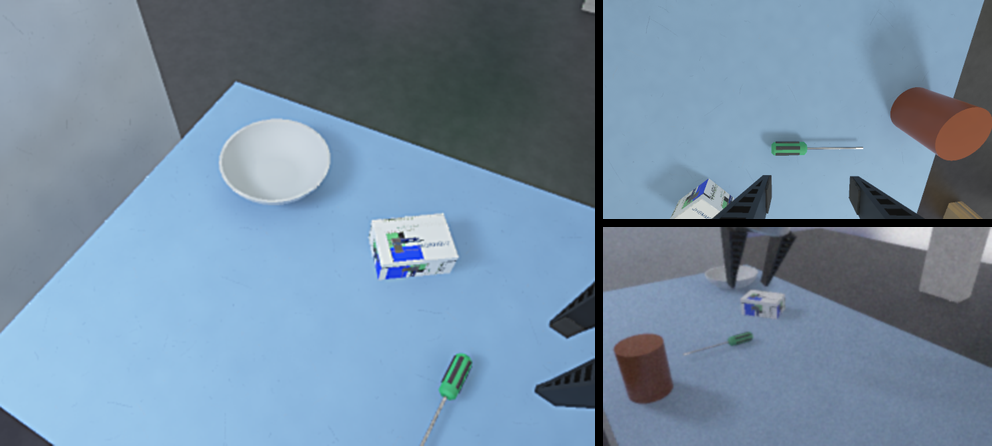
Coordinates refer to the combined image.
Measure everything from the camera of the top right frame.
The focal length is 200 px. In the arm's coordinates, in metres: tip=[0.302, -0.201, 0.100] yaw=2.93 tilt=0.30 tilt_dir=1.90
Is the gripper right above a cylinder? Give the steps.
Cylinder: at (941, 122)
Spot straight below the gripper: (788, 116)
Offset right in the picture ≈ 0.138 m
Offset up in the picture ≈ 0.015 m, after correcting for the viewing angle (in raw pixels, the point is below the landing spot)
Picture right, in the arm's axes = (cos(yaw), sin(yaw)) = (cos(2.93), sin(2.93)) = (-0.978, 0.210)
Picture up, in the arm's axes = (-sin(yaw), cos(yaw)) = (-0.210, -0.978)
Move = offset right × picture right + offset up × picture up = 0.138 × (-0.978, 0.210) + 0.015 × (-0.210, -0.978) = (-0.138, 0.014) m
New position = tip + move = (0.302, -0.201) + (-0.138, 0.014) = (0.164, -0.187) m
Length of the move = √((-0.138)² + 0.014²) = 0.139 m
Lined up (within 0.02 m)? 0.139 ≥ 0.02, so no
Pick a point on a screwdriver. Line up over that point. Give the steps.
Screwdriver: at (799, 148)
Spot straight below the gripper: (788, 116)
Offset right in the picture ≈ 0.011 m
Offset up in the picture ≈ -0.037 m
Picture right, in the arm's axes = (cos(yaw), sin(yaw)) = (cos(2.93), sin(2.93)) = (-0.978, 0.210)
Picture up, in the arm's axes = (-sin(yaw), cos(yaw)) = (-0.210, -0.978)
Move = offset right × picture right + offset up × picture up = 0.011 × (-0.978, 0.210) + (-0.037) × (-0.210, -0.978) = (-0.003, 0.038) m
New position = tip + move = (0.302, -0.201) + (-0.003, 0.038) = (0.299, -0.163) m
Length of the move = √((-0.003)² + 0.038²) = 0.038 m
Lined up before the move (within 0.02 m)? 0.038 ≥ 0.02, so no
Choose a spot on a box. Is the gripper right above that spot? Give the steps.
Box: at (699, 207)
Spot straight below the gripper: (788, 116)
Offset right in the picture ≈ -0.113 m
Offset up in the picture ≈ -0.094 m
Picture right, in the arm's axes = (cos(yaw), sin(yaw)) = (cos(2.93), sin(2.93)) = (-0.978, 0.210)
Picture up, in the arm's axes = (-sin(yaw), cos(yaw)) = (-0.210, -0.978)
Move = offset right × picture right + offset up × picture up = -0.113 × (-0.978, 0.210) + (-0.094) × (-0.210, -0.978) = (0.130, 0.068) m
New position = tip + move = (0.302, -0.201) + (0.130, 0.068) = (0.432, -0.133) m
Length of the move = √(0.130² + 0.068²) = 0.147 m
Lined up (within 0.02 m)? 0.147 ≥ 0.02, so no
